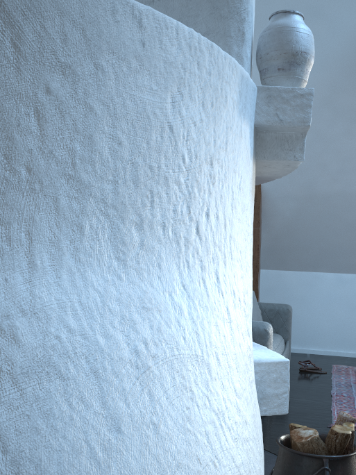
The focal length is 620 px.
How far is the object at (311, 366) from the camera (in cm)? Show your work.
Opposite edges: (300, 366), (321, 368)
Real size ≈ 20.3 cm
Size in pixels = sqrt((321 - 300)^2 + (368 - 366)^2) = 21 px
Depth = focal length * real size / size in pixels = 620 * 20.3 / 21 = 599.3 cm
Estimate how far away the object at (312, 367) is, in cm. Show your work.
Opposite edges: (299, 370), (326, 372)
Real size ≈ 26.6 cm
Size in pixels = sqrt((326 - 299)^2 + (372 - 370)^2) = 27 px
Depth = focal length * real size / size in pixels = 620 * 26.6 / 27 = 610.8 cm
